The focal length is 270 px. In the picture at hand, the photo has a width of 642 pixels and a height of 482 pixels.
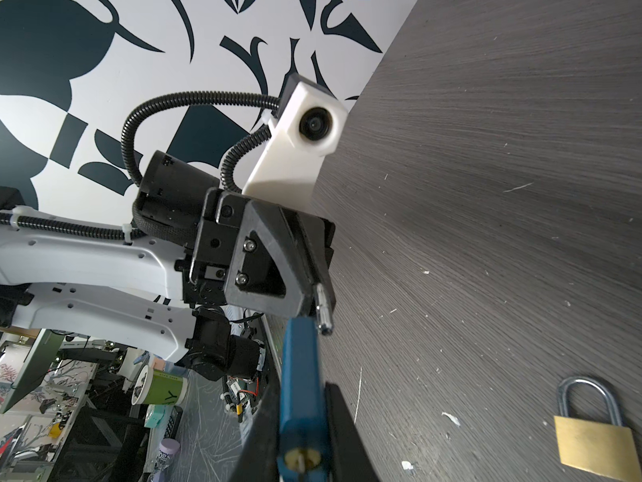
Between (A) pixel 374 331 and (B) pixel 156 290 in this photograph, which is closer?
(B) pixel 156 290

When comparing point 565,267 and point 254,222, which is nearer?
point 254,222

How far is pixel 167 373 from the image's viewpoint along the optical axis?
67.6cm

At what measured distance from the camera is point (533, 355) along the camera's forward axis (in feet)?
0.725

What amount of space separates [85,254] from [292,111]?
0.246 m

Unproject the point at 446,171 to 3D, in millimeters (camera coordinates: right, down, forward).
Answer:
(157, -82, 355)

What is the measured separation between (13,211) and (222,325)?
0.278 meters

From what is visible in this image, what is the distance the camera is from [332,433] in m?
0.065

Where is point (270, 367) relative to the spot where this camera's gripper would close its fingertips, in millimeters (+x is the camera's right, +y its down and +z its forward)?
(-80, 151, 360)

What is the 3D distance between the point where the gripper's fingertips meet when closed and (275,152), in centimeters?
13.4

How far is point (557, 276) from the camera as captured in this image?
230 millimetres

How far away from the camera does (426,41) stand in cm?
50.3

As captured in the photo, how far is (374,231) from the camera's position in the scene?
1.338ft

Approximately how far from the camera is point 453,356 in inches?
10.28

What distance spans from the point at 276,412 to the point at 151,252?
0.255 meters

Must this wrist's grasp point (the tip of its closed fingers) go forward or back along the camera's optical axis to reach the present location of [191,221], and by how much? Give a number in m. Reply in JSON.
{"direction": "forward", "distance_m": 0.137}

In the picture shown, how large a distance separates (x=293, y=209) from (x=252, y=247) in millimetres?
37

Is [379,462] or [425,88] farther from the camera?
[425,88]

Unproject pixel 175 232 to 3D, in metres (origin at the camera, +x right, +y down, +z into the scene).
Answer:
(-0.132, -0.007, 0.236)

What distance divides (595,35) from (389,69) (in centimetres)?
33.7

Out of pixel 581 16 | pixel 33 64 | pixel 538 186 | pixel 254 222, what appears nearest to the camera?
pixel 254 222

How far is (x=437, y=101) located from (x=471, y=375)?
35.5 cm

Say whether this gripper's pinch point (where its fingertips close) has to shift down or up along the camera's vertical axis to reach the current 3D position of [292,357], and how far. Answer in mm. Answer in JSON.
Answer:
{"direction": "up", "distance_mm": 18}

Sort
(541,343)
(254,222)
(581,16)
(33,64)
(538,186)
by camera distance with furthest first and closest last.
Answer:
(33,64)
(581,16)
(538,186)
(541,343)
(254,222)

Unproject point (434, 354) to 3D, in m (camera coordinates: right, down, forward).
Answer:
(0.111, 0.106, 0.274)

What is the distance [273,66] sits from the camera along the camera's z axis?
1.942 feet

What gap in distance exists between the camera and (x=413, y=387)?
0.276 meters
